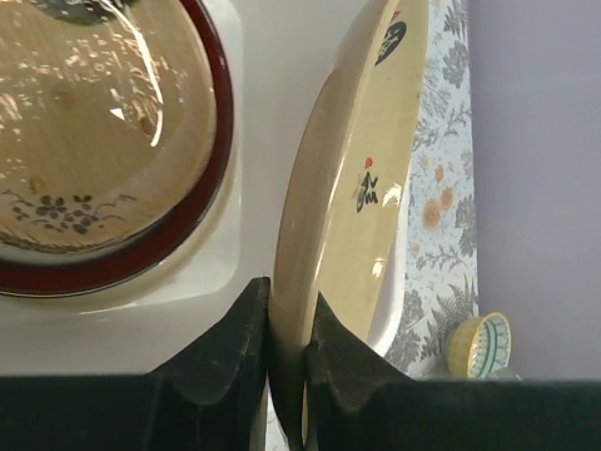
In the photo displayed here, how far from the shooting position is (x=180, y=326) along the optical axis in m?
0.337

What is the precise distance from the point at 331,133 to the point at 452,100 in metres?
0.586

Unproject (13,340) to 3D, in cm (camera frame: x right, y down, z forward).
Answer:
(-16.4, 6.5, 27.2)

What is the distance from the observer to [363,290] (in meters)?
0.217

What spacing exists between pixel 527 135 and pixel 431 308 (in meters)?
0.272

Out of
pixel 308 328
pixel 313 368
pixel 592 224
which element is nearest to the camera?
pixel 313 368

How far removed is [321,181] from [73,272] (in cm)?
19.9

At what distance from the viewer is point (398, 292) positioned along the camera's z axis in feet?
0.988

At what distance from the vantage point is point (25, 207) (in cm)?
23.0

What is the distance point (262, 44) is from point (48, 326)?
241mm

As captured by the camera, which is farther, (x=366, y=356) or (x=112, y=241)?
(x=112, y=241)

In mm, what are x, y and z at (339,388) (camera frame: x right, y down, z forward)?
(6, 23, 69)

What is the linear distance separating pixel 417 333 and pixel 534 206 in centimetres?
25.1

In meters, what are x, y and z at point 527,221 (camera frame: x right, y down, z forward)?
(0.324, -0.006, 0.705)

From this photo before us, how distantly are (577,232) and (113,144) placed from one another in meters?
0.623

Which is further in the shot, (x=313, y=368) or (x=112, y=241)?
(x=112, y=241)

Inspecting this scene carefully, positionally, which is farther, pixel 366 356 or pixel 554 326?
pixel 554 326

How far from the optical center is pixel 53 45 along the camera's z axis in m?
0.230

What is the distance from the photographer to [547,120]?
0.654 m

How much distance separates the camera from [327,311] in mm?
114

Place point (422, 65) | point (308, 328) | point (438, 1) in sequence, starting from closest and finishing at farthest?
point (308, 328) → point (422, 65) → point (438, 1)

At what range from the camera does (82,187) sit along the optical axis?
247 millimetres

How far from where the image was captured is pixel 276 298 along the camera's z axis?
11.2cm
